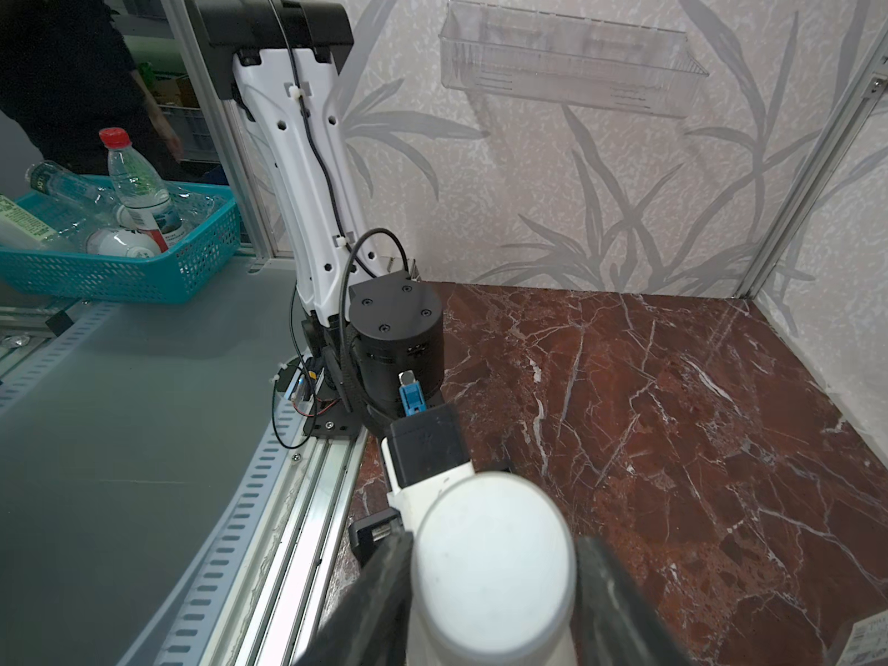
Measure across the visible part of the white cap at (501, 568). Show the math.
True size: about 3.4 cm
Edge pixels: (412, 568), (575, 568)
Size in pixels = 575 - 412 = 163 px
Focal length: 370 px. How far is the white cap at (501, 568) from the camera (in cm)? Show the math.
Distance = focal length * true size / size in pixels = 370 * 3.4 / 163 = 7.7 cm
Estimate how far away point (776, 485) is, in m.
0.48
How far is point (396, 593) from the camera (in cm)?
7.7
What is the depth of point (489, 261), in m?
0.81
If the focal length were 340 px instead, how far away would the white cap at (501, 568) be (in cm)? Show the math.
Distance = focal length * true size / size in pixels = 340 * 3.4 / 163 = 7.1 cm
